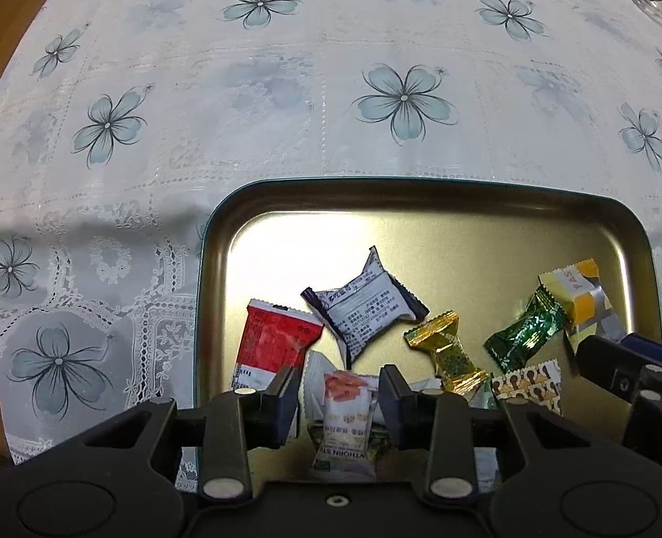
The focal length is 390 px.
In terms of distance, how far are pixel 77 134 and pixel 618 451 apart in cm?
40.6

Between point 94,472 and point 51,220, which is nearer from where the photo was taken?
point 94,472

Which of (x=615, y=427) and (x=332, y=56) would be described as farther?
(x=332, y=56)

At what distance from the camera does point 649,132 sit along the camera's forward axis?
276 millimetres

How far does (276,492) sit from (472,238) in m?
0.224

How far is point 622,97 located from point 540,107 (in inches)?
4.85

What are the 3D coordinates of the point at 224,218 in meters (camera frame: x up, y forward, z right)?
(0.032, 0.234, -0.066)

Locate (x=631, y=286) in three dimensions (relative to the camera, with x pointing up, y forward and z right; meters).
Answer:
(-0.010, 0.233, 0.230)

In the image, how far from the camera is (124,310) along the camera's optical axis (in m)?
0.272

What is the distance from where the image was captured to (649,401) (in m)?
0.075

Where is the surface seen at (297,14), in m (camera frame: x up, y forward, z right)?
(0.240, 0.307, -0.033)

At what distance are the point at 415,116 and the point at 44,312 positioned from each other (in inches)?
12.86

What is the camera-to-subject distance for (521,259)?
244mm

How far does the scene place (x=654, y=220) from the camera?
25.5 cm

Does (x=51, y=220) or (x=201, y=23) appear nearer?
(x=51, y=220)

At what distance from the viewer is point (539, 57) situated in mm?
293

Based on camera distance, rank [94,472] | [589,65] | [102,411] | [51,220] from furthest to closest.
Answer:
[589,65] > [51,220] > [102,411] > [94,472]

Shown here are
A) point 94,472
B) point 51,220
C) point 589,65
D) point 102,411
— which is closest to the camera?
point 94,472

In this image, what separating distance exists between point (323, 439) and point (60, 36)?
522 mm

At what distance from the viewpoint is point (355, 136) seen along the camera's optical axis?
27.3cm

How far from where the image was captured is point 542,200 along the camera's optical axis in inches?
9.28

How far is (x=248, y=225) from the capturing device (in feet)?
0.824

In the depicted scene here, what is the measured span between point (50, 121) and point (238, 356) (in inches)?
12.23
